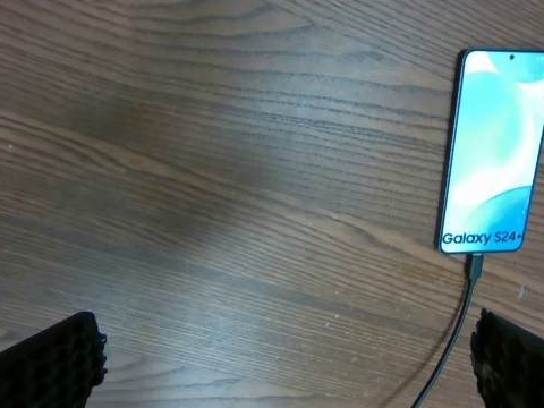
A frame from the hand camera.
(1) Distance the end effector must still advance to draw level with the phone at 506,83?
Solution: about 21.2 centimetres
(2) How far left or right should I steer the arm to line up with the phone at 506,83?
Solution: 16.8 centimetres right
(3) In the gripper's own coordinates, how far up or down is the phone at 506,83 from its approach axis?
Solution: 3.4 centimetres up
